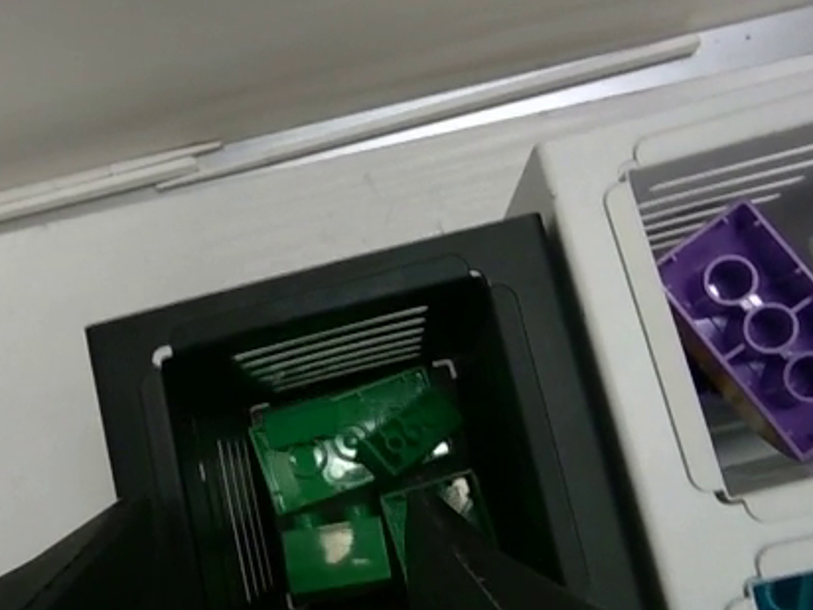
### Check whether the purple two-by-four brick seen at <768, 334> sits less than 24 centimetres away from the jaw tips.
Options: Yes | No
Yes

